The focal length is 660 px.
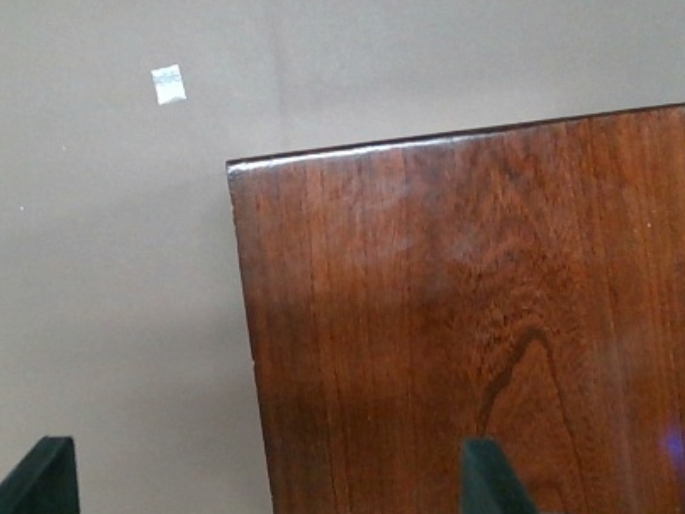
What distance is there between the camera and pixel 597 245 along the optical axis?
0.38 meters

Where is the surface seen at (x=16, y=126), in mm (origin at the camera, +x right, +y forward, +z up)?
(-280, 535, 112)

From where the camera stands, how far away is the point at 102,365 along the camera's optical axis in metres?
0.57

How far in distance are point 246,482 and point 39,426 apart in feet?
0.63

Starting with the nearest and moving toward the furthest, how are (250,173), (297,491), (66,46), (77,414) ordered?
(250,173)
(297,491)
(66,46)
(77,414)

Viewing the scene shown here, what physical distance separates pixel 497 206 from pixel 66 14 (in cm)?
39.5

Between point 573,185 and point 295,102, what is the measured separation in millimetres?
264

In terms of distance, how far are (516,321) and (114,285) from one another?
1.140ft

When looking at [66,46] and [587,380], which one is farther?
[66,46]

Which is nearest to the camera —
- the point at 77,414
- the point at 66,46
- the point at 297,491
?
the point at 297,491

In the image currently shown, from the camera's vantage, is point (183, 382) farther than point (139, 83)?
Yes

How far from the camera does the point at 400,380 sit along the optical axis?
37.5cm

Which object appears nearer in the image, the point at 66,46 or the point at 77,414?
the point at 66,46

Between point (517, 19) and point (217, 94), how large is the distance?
0.26 m

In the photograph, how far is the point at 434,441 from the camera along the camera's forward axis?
1.253 ft

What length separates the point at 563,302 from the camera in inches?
14.91

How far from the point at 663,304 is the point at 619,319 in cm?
2.6

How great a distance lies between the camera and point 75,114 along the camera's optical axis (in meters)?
0.54

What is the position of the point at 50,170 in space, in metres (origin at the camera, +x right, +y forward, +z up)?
(-0.252, 0.542, 0.075)

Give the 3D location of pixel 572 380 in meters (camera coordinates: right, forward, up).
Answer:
(0.128, 0.385, -0.069)

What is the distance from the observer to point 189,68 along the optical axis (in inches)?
21.35

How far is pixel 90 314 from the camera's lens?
1.840ft

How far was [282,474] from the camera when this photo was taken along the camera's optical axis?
37.7 centimetres
